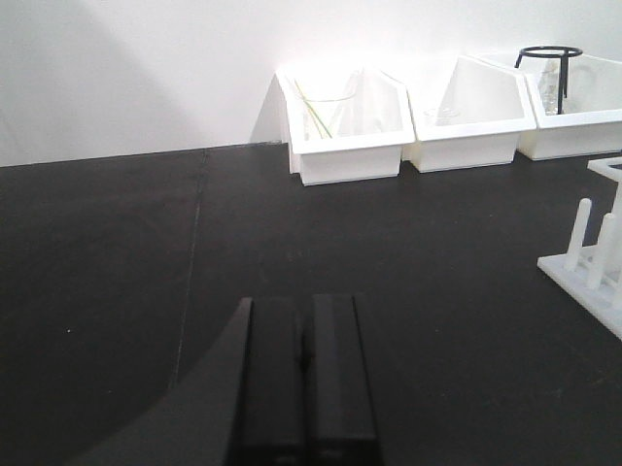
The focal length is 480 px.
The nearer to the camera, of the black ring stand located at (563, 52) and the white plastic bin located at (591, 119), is the white plastic bin.
